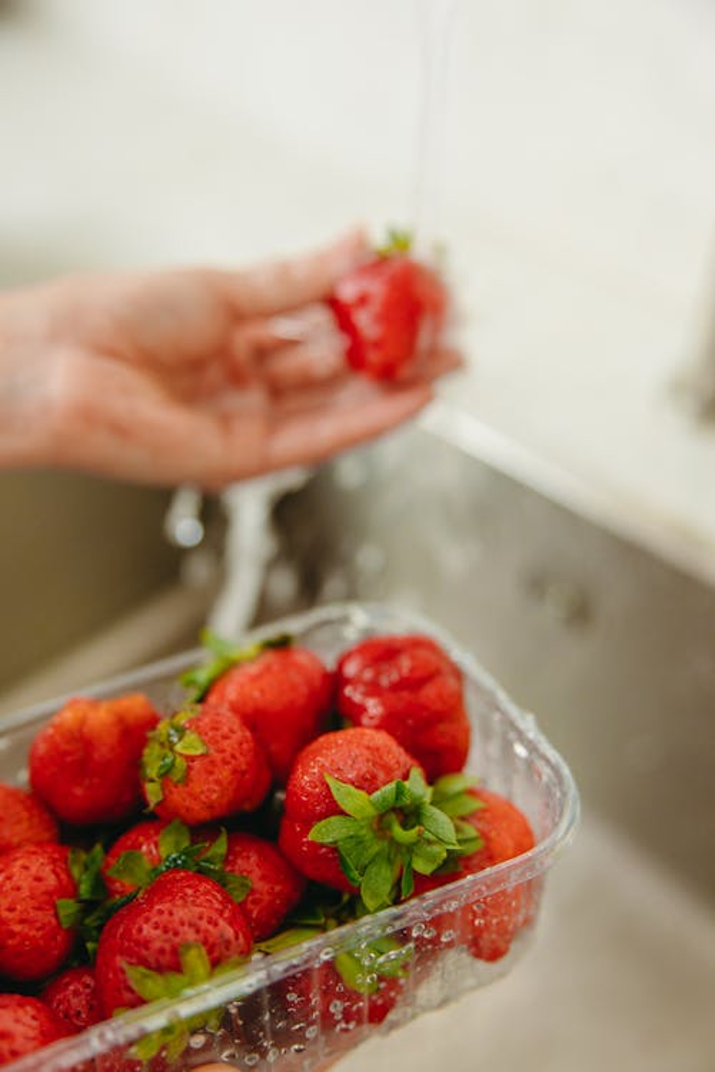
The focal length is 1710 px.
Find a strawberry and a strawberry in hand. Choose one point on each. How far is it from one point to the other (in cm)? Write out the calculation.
Strawberry: at (363, 816), depth ≈ 39.3 cm
Strawberry in hand: at (389, 310), depth ≈ 58.2 cm
Gap in the image plane ≈ 14.2 cm
Depth gap = 58.2 - 39.3 = 18.9 cm
Straight-line distance = √(gap in the image plane² + depth gap²) = √(14.2² + 18.9²) = 23.6 cm
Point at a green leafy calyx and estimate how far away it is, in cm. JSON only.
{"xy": [398, 832], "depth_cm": 39.2}
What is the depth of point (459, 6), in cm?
71.0
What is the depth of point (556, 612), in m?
0.627
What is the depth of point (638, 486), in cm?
59.3
